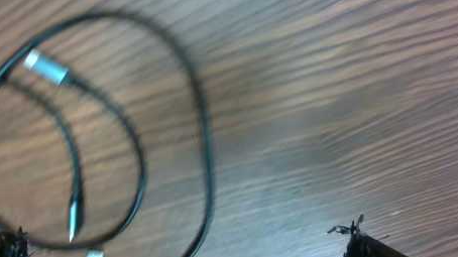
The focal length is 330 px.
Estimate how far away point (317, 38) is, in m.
0.196
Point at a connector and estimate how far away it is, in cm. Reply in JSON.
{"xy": [43, 66], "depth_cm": 21.1}
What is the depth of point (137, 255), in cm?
24.2
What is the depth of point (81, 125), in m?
0.222
